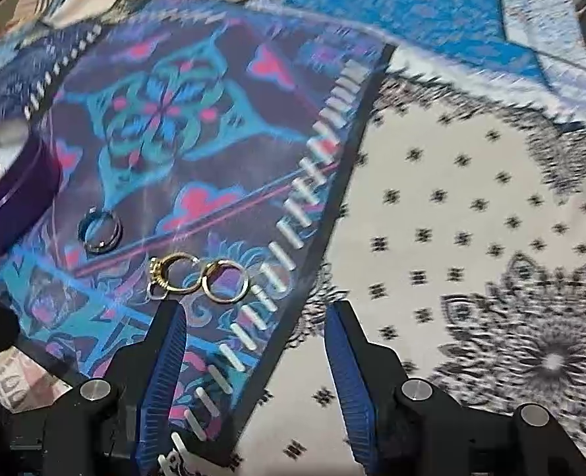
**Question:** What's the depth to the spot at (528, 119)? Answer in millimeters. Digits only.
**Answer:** 187

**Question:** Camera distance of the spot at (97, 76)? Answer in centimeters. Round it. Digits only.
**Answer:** 22

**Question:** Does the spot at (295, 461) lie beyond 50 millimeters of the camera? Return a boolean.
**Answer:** True

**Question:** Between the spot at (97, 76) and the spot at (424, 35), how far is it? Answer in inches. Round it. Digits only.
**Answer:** 11

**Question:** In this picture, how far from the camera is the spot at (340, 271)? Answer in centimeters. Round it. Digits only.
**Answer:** 17

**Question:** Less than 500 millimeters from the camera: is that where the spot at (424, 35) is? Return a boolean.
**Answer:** True

